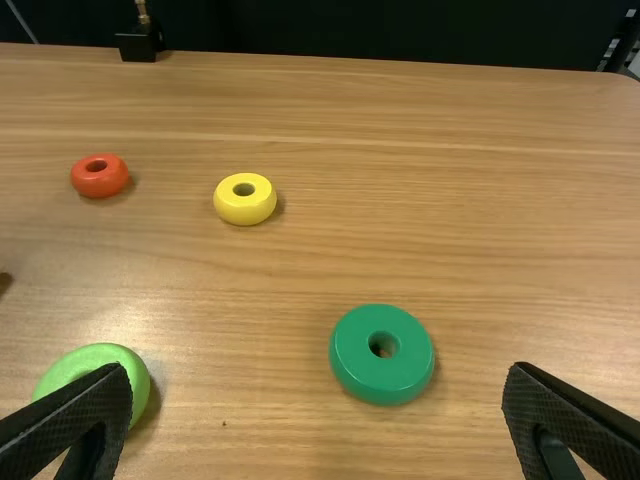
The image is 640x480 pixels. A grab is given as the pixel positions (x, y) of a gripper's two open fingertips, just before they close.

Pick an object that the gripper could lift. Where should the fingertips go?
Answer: [[202, 209], [289, 201]]

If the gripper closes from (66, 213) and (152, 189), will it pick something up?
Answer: No

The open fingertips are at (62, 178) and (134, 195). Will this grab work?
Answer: Yes

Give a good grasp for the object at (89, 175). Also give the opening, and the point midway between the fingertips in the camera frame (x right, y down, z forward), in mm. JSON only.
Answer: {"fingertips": [[60, 194], [142, 171]], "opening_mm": 66, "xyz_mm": [-177, -50, 325]}

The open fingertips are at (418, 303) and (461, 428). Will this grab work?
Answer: No

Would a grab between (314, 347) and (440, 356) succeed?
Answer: Yes

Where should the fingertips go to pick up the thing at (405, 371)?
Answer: [[313, 336], [448, 386]]

